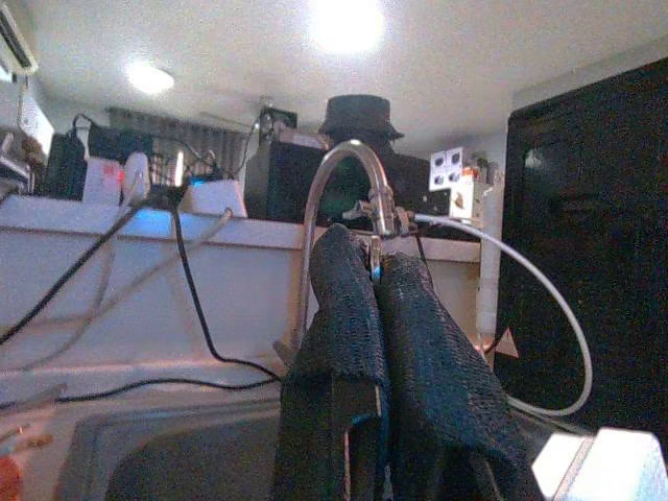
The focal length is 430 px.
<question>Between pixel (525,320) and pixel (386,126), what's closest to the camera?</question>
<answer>Pixel (525,320).</answer>
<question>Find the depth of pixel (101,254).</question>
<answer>Approx. 495 millimeters.</answer>
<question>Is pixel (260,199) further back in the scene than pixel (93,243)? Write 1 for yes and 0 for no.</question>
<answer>1</answer>
